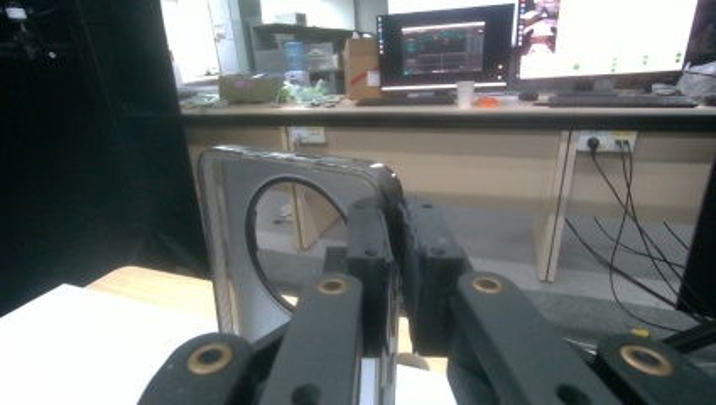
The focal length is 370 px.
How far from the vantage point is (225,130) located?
1845mm

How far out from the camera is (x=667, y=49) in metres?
1.395

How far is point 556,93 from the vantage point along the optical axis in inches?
60.51

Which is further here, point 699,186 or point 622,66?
point 622,66

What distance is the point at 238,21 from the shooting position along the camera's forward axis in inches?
149.47

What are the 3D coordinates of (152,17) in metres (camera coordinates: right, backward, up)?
(-0.679, -1.205, 0.613)

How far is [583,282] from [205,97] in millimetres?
2017

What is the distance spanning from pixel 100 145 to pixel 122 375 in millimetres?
1278

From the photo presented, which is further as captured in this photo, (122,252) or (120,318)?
(122,252)

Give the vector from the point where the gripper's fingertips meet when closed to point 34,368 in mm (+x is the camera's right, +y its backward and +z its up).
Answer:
(-374, -300, -181)

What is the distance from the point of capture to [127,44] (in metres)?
1.245

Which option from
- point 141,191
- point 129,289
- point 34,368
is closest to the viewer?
point 34,368

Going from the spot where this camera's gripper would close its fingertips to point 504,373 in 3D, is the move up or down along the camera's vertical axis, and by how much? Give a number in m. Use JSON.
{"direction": "down", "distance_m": 0.017}

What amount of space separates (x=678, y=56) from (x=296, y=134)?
155.8 centimetres

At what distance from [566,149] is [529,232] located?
2.508 ft

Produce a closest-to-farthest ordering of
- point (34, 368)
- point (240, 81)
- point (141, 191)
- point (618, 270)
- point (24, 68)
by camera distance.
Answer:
point (34, 368), point (24, 68), point (141, 191), point (618, 270), point (240, 81)

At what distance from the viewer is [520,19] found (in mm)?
1512

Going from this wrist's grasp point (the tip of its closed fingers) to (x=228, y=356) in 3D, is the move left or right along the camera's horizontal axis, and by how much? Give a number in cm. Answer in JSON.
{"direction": "left", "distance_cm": 2.9}

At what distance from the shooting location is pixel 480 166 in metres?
1.505

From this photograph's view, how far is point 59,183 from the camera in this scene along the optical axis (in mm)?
1255

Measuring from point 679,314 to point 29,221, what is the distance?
7.434 feet

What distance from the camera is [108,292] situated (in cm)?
56.9

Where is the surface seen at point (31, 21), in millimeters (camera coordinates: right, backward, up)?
(-1004, -1125, 559)

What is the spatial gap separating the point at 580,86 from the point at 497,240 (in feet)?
2.707

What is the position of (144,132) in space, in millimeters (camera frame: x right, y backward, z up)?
(-793, -1356, 261)

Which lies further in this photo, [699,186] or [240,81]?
[240,81]

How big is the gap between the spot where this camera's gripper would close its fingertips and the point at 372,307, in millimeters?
39
